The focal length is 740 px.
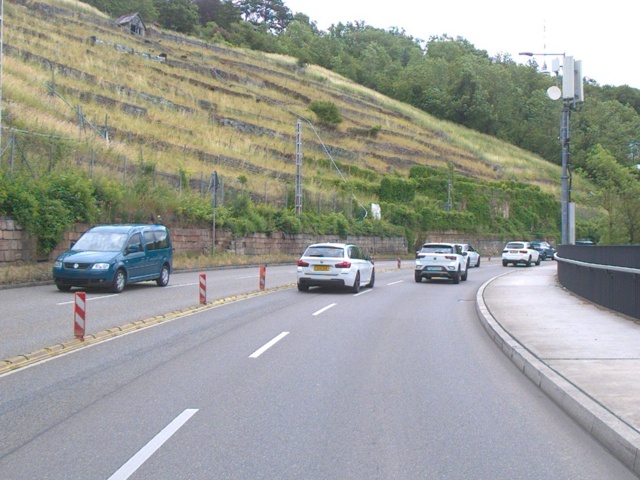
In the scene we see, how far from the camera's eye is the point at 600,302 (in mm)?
16419

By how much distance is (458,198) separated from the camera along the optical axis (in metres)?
76.3

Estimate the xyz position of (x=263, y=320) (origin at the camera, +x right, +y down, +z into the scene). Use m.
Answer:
(-1.08, 1.50, 14.51)

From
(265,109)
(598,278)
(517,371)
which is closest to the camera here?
(517,371)

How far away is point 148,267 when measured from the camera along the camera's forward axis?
71.8 ft

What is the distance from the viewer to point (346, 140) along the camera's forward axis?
76.4 m

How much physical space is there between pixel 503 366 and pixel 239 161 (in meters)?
44.8

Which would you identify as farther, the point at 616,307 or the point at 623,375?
the point at 616,307

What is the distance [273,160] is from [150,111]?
10.5 metres

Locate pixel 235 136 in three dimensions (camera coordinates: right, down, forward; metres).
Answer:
(-7.43, -8.72, 66.14)

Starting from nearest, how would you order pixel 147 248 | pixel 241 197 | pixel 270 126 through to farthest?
pixel 147 248
pixel 241 197
pixel 270 126

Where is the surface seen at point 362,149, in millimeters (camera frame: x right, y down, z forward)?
(4466, -8986, 77478)

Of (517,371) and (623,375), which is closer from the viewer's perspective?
(623,375)

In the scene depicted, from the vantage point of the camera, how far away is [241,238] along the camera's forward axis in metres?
39.1

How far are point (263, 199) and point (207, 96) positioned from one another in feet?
93.5

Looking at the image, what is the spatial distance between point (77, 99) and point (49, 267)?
31953mm

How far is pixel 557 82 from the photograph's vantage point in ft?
112

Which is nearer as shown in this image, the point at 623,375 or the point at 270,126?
the point at 623,375

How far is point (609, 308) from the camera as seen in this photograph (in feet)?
50.0

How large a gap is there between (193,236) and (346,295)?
554 inches

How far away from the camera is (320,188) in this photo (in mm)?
61411

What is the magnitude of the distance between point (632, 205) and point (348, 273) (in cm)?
2993

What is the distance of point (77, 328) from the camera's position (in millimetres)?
12985
